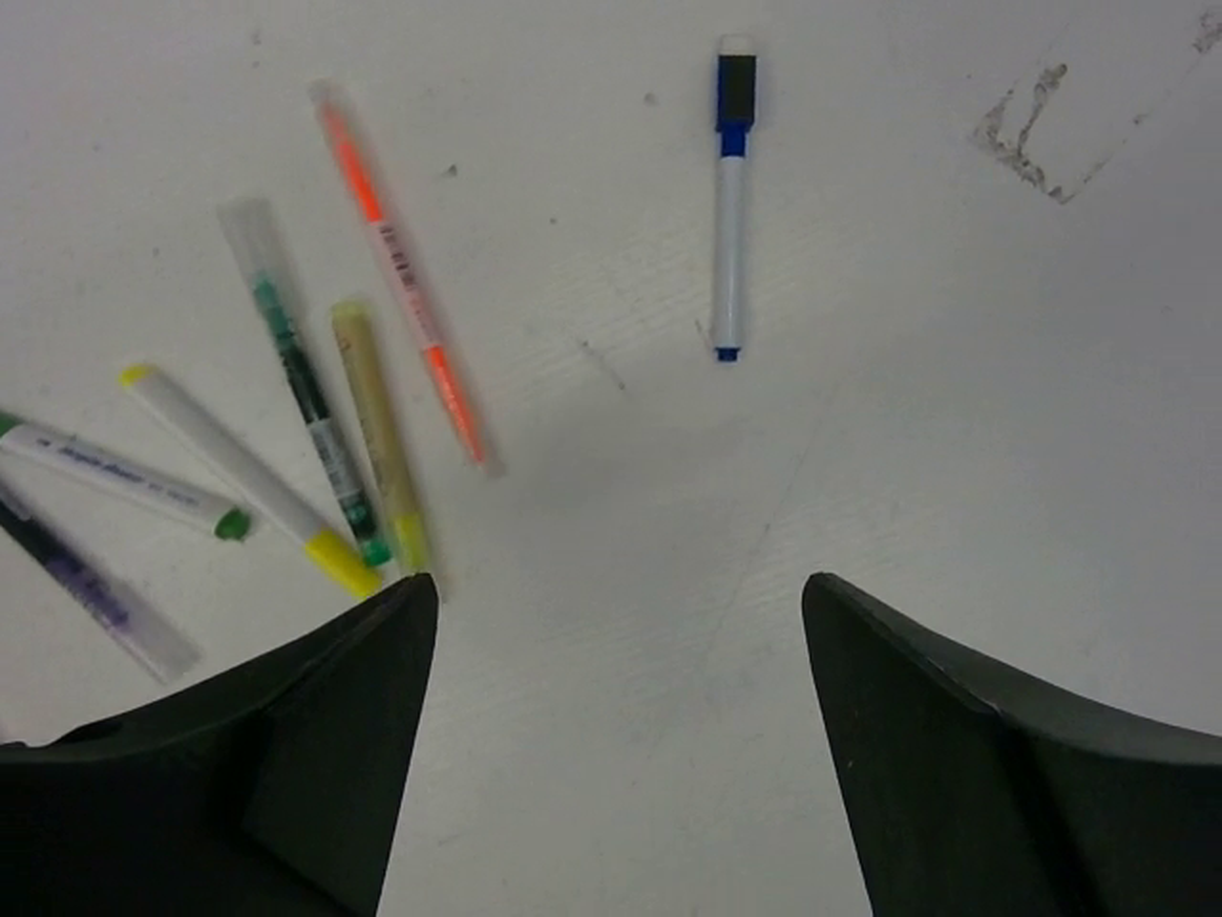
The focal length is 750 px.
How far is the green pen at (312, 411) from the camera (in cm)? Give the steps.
Real size ≈ 14.1 cm
Endpoints: (240, 201), (365, 562)
Size in the image = √((365 - 240)² + (562 - 201)²) = 382 px
Depth = focal length · real size / size in the image = 750 · 14.1 / 382 = 27.7 cm
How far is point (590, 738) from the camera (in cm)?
30.0
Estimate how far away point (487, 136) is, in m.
0.268
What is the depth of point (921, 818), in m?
0.091
